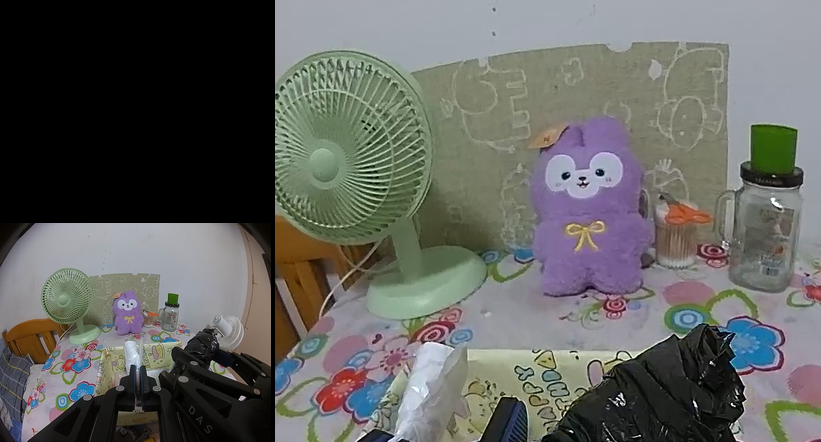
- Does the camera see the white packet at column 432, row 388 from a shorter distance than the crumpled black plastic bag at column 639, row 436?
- no
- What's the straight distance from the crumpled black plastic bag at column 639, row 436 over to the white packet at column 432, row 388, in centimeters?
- Around 9 centimetres.
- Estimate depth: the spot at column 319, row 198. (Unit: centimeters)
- It's 40 centimetres away.
